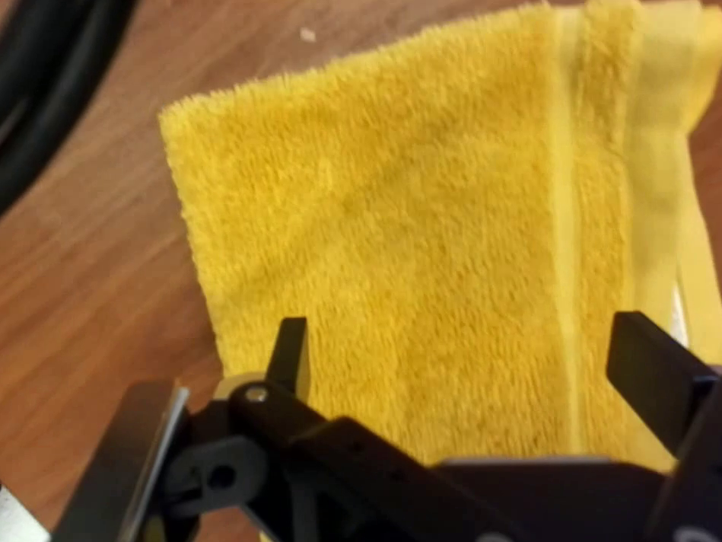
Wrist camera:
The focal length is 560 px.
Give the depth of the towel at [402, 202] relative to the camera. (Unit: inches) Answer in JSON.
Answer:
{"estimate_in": 6.8}
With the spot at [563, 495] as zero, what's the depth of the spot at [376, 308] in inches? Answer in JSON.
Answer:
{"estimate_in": 3.6}
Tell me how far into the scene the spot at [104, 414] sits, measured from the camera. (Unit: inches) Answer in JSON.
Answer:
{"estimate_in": 7.8}
